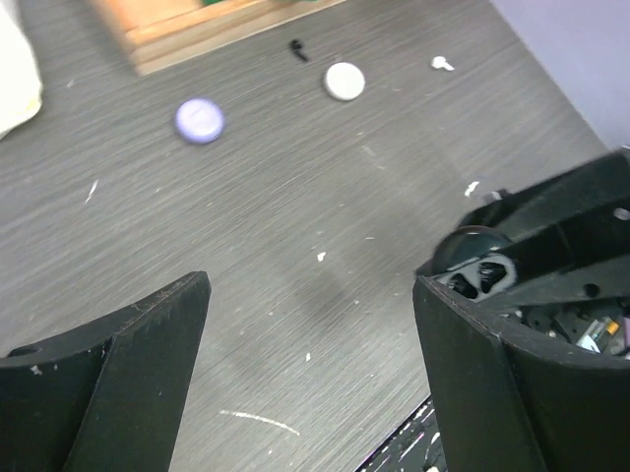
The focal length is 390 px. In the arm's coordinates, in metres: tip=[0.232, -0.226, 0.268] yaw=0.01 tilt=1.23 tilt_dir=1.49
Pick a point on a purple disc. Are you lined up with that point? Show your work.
Purple disc: pixel (200, 122)
Spot straight below the gripper: (241, 336)
Offset right in the picture ~ -0.062 m
Offset up in the picture ~ 0.215 m
Picture right, in the arm's axes = (cos(yaw), sin(yaw)) = (cos(0.01), sin(0.01)) = (1.000, 0.010)
Picture up, in the arm's axes = (-sin(yaw), cos(yaw)) = (-0.010, 1.000)
Move = offset right * picture right + offset up * picture up = -0.062 * (1.000, 0.010) + 0.215 * (-0.010, 1.000) = (-0.064, 0.214) m
Goal = tip + move = (0.232, -0.226) + (-0.064, 0.214) = (0.168, -0.012) m
Length of the move = sqrt((-0.064)**2 + 0.214**2) = 0.223 m
Lined up (within 0.02 m)? 0.223 >= 0.02, so no
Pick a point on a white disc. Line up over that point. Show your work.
White disc: pixel (345, 81)
Spot straight below the gripper: (241, 336)
Offset right in the picture ~ 0.102 m
Offset up in the picture ~ 0.312 m
Picture right, in the arm's axes = (cos(yaw), sin(yaw)) = (cos(0.01), sin(0.01)) = (1.000, 0.010)
Picture up, in the arm's axes = (-sin(yaw), cos(yaw)) = (-0.010, 1.000)
Move = offset right * picture right + offset up * picture up = 0.102 * (1.000, 0.010) + 0.312 * (-0.010, 1.000) = (0.099, 0.313) m
Goal = tip + move = (0.232, -0.226) + (0.099, 0.313) = (0.331, 0.087) m
Length of the move = sqrt(0.099**2 + 0.313**2) = 0.328 m
Already lined up (within 0.02 m)? 0.328 >= 0.02, so no
